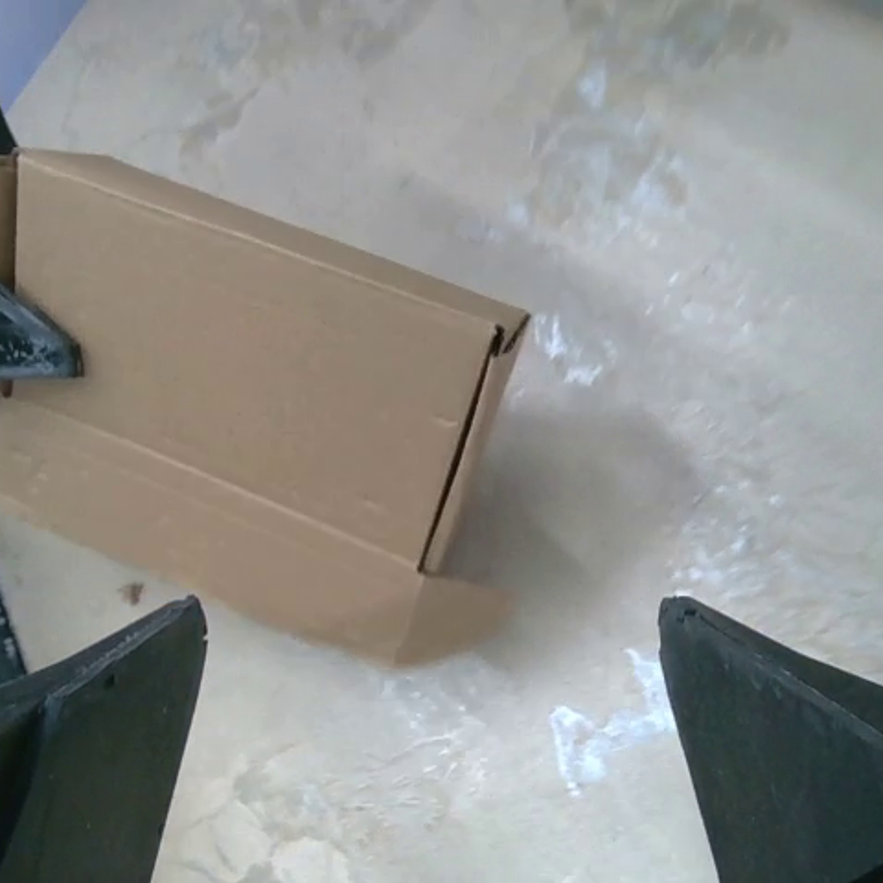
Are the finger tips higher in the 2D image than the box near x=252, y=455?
No.
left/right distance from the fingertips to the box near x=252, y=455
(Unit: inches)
From here, 2.5 inches left.
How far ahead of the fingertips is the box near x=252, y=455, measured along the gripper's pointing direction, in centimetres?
10.9 centimetres from the fingertips.
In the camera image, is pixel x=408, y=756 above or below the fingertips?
Pixel x=408, y=756 appears below the fingertips in the camera image.
